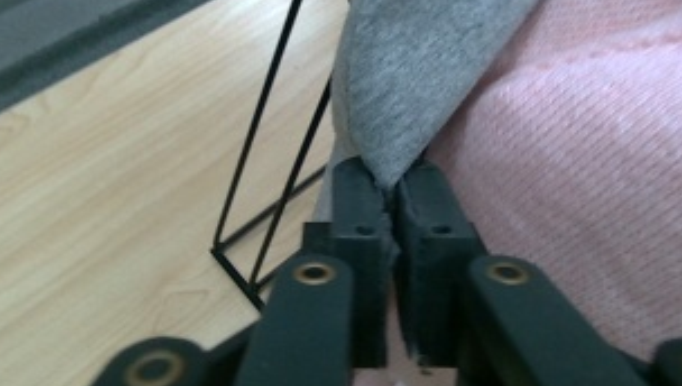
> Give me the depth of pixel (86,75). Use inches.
12.6
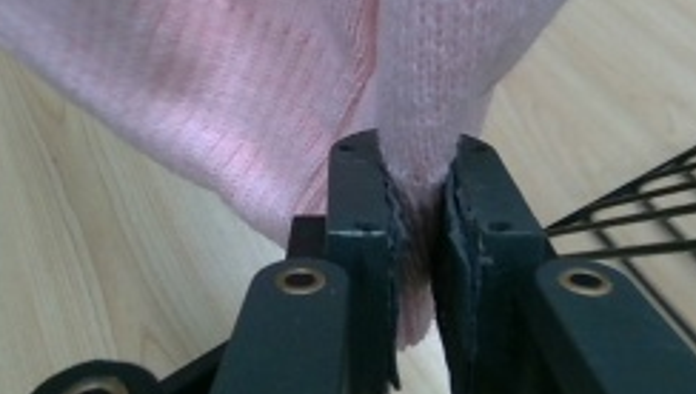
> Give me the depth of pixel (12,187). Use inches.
12.6
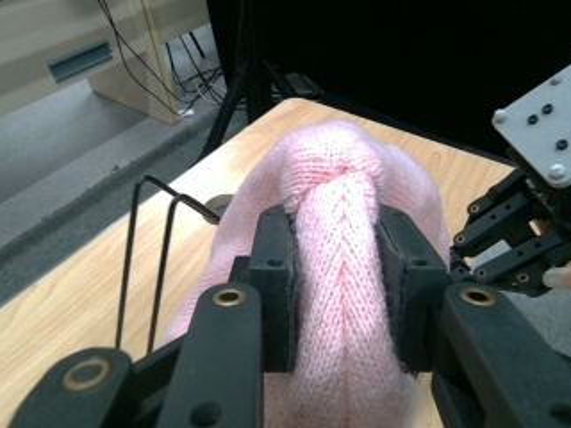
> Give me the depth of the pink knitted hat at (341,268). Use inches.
3.3
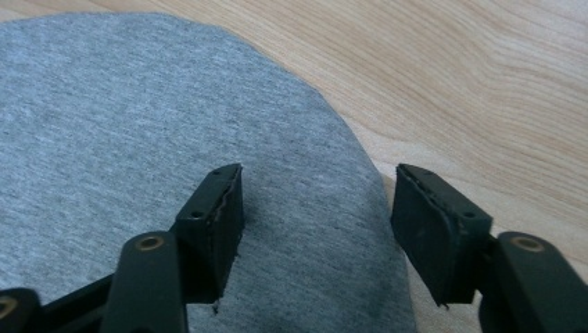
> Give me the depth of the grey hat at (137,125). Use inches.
4.5
